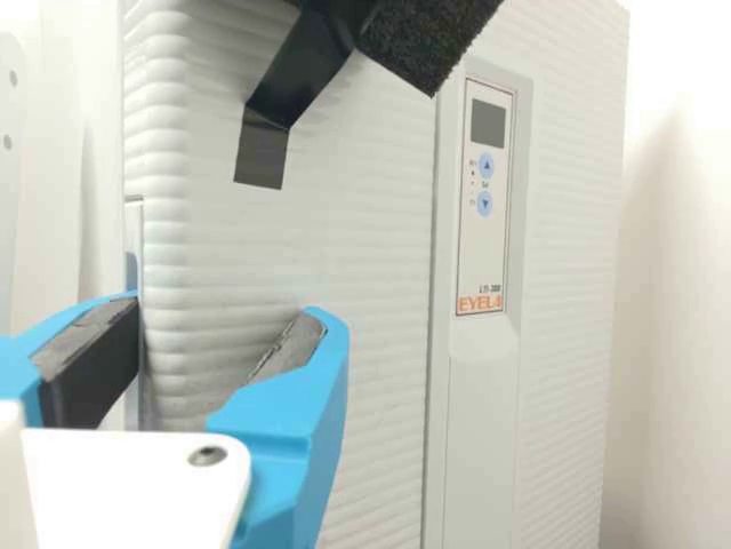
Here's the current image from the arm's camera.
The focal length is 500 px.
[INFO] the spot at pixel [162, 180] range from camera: 0.105 metres
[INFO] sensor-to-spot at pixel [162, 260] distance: 0.106 metres
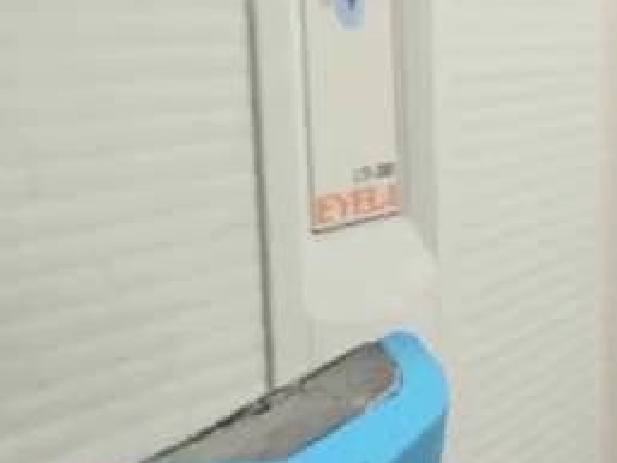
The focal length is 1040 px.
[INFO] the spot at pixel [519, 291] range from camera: 0.352 metres
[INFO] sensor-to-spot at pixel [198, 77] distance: 0.234 metres
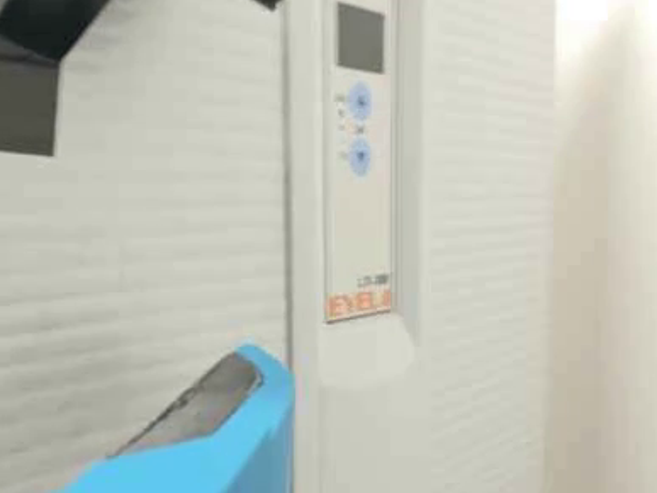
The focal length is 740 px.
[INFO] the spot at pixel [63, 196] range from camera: 0.179 metres
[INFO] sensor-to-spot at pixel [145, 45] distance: 0.197 metres
